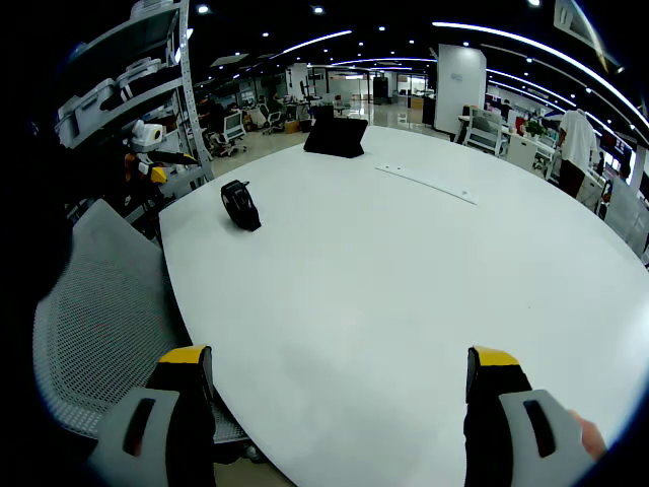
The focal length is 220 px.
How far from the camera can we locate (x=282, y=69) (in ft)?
15.033

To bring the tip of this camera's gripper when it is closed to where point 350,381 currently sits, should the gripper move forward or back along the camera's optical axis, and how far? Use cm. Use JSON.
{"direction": "forward", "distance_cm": 6.7}

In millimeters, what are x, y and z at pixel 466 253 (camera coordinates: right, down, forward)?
(228, 7, 314)

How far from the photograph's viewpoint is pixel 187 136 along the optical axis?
3.963 feet

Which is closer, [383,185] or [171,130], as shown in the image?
[383,185]

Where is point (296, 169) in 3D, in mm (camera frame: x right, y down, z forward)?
(-108, -241, 621)

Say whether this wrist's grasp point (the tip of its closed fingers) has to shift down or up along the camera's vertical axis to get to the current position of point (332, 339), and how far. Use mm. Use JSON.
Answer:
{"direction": "down", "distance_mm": 42}

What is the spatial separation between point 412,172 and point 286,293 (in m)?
0.487

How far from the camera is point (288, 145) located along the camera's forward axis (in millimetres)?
3510

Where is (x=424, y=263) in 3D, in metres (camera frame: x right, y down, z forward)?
(0.141, 0.022, 0.307)

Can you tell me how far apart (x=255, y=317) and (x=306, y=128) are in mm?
4829

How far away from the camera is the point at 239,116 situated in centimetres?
322.3

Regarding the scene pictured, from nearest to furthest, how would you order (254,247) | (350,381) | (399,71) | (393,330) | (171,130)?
(350,381), (393,330), (254,247), (171,130), (399,71)

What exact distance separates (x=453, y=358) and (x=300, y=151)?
81.1 cm

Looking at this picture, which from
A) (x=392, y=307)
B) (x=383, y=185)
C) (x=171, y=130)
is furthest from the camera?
(x=171, y=130)

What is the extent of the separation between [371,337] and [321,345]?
5.7 cm

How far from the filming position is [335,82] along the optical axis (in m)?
4.818

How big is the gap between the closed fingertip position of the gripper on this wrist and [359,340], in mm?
115

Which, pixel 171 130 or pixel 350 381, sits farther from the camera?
pixel 171 130

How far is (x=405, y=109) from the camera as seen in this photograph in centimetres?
482.5

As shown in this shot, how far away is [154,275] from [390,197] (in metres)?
0.518

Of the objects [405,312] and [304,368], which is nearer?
[304,368]

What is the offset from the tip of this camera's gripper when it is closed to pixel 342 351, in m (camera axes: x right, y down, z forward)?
(0.007, 0.052, 0.094)

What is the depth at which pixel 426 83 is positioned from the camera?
12.979ft

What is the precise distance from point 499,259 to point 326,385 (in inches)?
13.43

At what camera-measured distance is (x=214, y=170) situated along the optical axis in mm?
3030

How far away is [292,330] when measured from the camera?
9.57 inches
